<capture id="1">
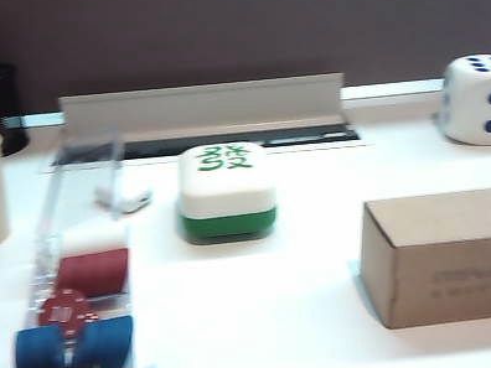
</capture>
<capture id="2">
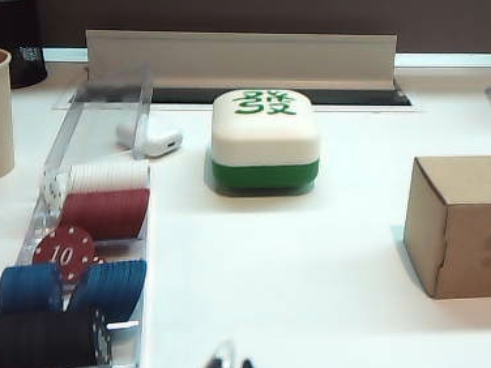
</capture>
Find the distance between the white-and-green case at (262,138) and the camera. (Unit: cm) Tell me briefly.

In this image, the depth of the white-and-green case at (262,138) is roughly 44.7 cm.

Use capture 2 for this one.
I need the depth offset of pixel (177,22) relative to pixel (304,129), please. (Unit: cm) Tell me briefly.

The extra depth of pixel (177,22) over pixel (304,129) is 26.3 cm.

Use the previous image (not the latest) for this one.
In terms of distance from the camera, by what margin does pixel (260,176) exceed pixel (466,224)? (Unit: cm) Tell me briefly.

Compared with pixel (466,224), pixel (260,176) is farther from the lens by 9.7 cm.

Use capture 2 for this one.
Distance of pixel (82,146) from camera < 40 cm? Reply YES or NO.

NO

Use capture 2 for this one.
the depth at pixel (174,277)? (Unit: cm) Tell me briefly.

Measured from the camera, pixel (174,277) is 38.9 cm away.

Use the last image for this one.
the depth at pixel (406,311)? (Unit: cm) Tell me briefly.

Pixel (406,311) has a depth from the camera of 35.8 cm.

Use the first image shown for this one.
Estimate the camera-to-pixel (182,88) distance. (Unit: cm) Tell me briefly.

Along the camera's viewing axis, pixel (182,88) is 71.8 cm out.

